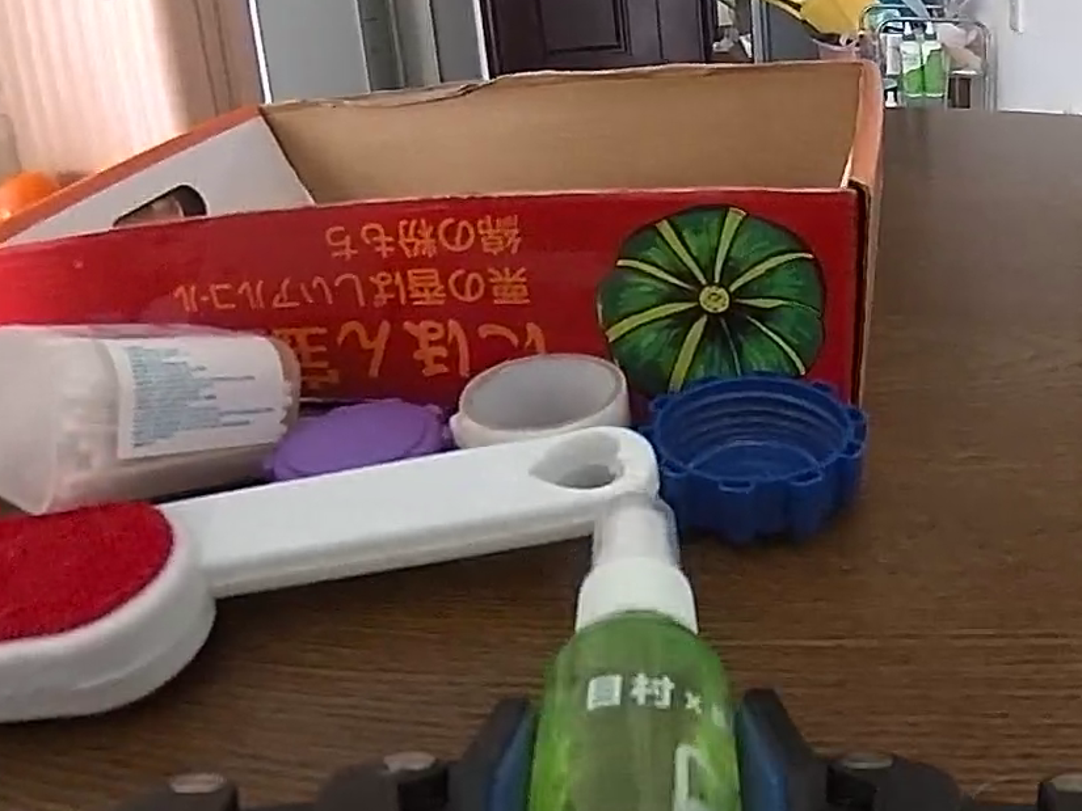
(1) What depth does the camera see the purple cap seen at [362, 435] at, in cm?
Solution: Around 24.9 centimetres.
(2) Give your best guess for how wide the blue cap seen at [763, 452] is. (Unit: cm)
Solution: I'd say 4.7 centimetres.
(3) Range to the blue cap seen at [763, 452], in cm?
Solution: Depth: 22.4 centimetres.
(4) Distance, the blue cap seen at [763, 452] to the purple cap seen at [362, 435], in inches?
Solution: Best guess: 4.1 inches.
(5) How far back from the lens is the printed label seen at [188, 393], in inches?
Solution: The depth is 8.5 inches.
